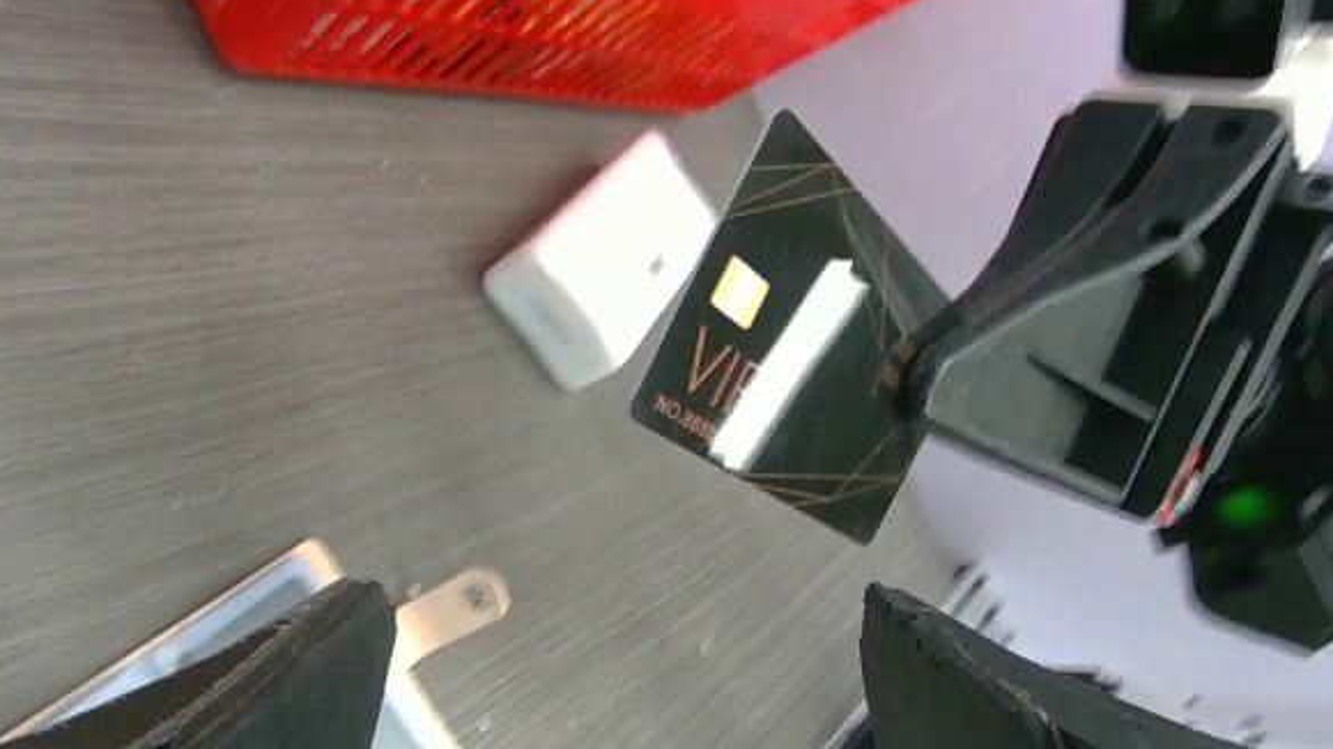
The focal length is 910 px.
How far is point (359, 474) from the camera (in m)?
0.361
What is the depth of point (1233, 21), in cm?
23.3
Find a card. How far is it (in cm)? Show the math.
Pixel: (807, 306)
Edges: (745, 481), (879, 216)
Span in the image = sqrt((879 - 745)**2 + (481 - 216)**2) = 297 px
Physical span ~ 5.5 cm
Distance from the camera = focal length * physical span / span in the image = 910 * 5.5 / 297 = 16.9 cm
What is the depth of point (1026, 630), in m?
0.809
